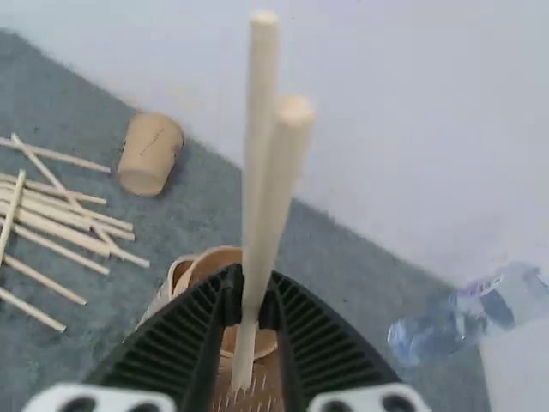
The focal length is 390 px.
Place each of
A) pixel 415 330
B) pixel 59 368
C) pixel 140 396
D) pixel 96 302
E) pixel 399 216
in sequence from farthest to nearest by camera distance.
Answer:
pixel 399 216, pixel 415 330, pixel 96 302, pixel 59 368, pixel 140 396

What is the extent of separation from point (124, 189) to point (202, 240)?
11.1 centimetres

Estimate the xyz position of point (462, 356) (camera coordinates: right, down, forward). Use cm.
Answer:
(27.6, 23.1, 59.7)

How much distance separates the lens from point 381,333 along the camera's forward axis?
0.539 metres

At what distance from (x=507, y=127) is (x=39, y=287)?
547mm

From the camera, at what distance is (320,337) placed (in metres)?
0.096

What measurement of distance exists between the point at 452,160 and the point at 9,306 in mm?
527

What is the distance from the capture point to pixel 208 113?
553mm

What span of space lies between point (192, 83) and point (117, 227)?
0.222 m

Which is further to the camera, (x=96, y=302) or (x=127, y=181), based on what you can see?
(x=127, y=181)

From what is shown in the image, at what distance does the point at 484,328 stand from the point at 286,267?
9.64 inches

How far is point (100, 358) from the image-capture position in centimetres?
34.6

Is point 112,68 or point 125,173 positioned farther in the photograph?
point 112,68

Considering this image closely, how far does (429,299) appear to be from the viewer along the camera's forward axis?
64.3 centimetres

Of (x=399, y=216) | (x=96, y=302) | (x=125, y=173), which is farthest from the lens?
(x=399, y=216)

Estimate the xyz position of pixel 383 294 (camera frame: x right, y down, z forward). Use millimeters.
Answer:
(152, 135, 591)

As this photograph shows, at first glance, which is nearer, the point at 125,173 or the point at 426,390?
the point at 125,173

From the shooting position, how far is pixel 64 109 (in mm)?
493

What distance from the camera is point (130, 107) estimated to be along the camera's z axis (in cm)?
55.6

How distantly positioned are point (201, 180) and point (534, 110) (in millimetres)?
431

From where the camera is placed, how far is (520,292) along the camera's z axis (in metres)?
0.407

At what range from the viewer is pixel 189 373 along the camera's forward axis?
84 mm

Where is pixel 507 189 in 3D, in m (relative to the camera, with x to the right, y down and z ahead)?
(0.312, -0.024, 0.541)
